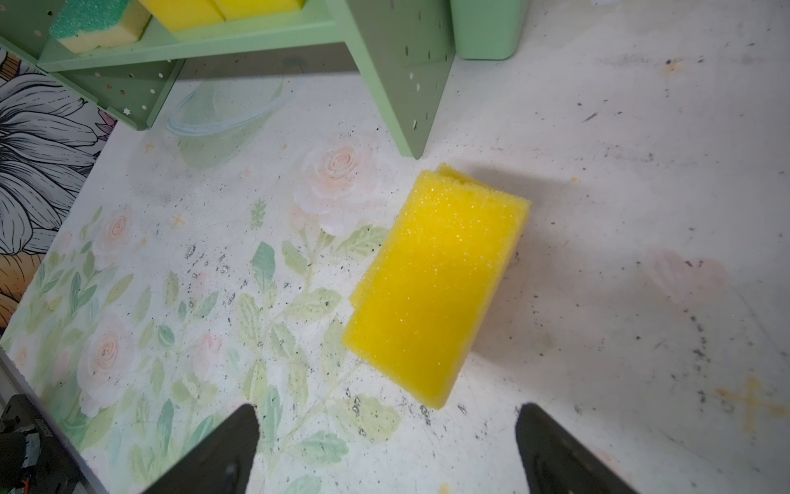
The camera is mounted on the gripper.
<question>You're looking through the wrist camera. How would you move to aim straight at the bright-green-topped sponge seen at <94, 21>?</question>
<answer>The offset is 25.5 centimeters left and 15.5 centimeters up.</answer>
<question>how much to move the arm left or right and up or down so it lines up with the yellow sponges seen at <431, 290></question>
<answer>Shift 2.6 centimeters right and 0.4 centimeters up.</answer>
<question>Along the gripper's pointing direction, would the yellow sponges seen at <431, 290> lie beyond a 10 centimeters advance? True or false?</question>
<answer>False.</answer>
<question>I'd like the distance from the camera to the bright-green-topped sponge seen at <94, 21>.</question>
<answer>It's roughly 24.4 centimeters from the lens.</answer>
